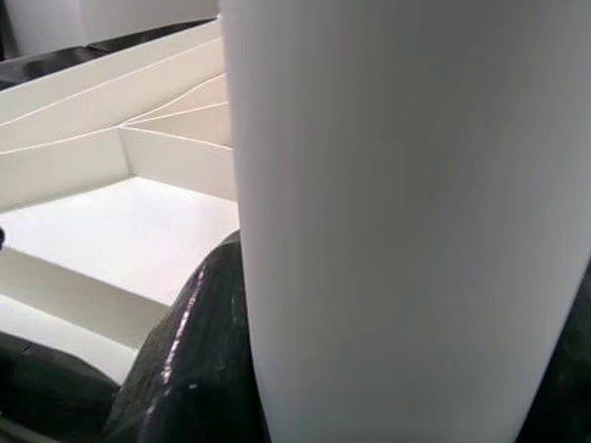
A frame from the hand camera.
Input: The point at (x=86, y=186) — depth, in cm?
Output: Roughly 30.5 centimetres
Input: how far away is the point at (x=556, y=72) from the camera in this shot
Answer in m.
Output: Roughly 0.042 metres
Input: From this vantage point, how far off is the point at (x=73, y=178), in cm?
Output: Roughly 30.1 centimetres
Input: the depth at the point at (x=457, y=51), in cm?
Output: Roughly 4.2 centimetres
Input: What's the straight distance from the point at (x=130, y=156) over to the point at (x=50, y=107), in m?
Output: Roughly 0.080 metres
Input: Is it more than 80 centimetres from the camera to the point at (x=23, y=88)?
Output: No
